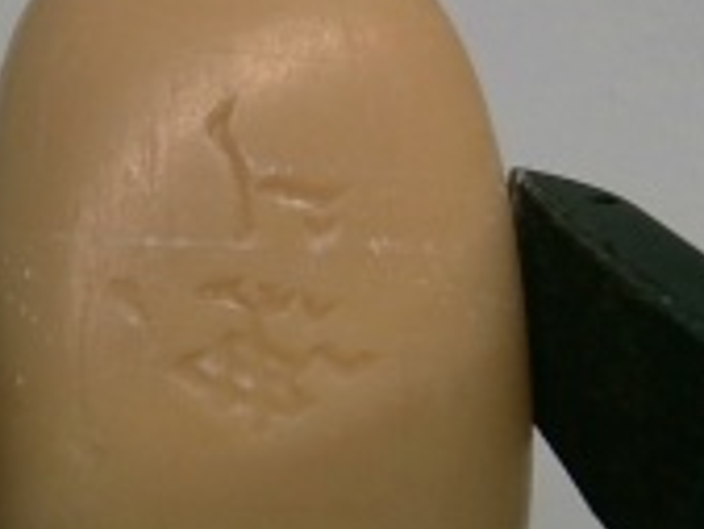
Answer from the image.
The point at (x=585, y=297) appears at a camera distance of 0.088 m.
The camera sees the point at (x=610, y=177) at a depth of 0.275 m.
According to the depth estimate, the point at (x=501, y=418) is 0.088 m from the camera.
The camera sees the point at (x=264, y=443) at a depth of 0.076 m.
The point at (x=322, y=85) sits 0.085 m from the camera.
